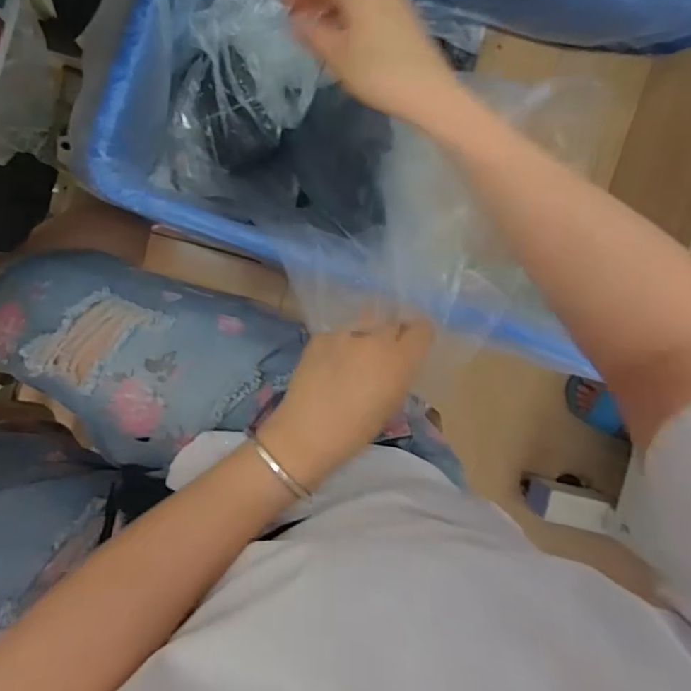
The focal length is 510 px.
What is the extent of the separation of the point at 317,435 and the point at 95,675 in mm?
168

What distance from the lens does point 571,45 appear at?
623mm

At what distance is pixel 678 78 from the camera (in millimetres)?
581

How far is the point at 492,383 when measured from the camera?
1214 mm

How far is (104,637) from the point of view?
283 millimetres

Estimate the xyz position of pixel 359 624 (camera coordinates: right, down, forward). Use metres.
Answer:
(0.003, 0.111, 0.234)

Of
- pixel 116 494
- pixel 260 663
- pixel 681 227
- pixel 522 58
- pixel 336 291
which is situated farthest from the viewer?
pixel 522 58

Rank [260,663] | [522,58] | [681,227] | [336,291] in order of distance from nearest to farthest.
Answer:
[260,663], [336,291], [681,227], [522,58]

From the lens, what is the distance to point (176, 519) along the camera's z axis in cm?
31.3

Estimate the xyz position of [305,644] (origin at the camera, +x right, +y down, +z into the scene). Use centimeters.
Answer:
(-2.0, 12.2, 23.7)

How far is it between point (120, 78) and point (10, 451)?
38.8 cm

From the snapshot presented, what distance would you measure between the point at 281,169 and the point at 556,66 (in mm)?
386

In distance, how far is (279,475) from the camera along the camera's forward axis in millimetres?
334

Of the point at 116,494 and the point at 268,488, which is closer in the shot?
the point at 268,488

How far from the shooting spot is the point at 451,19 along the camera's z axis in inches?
24.72

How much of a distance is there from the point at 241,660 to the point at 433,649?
0.286 ft

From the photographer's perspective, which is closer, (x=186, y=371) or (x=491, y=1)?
(x=186, y=371)

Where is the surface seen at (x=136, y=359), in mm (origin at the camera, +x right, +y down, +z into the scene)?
(-186, 10, 437)

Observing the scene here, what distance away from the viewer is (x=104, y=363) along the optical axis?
43.7 centimetres

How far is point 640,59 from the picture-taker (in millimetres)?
615

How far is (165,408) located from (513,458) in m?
0.96

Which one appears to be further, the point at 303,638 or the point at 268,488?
the point at 268,488

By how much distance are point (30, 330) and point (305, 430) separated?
28.6 cm
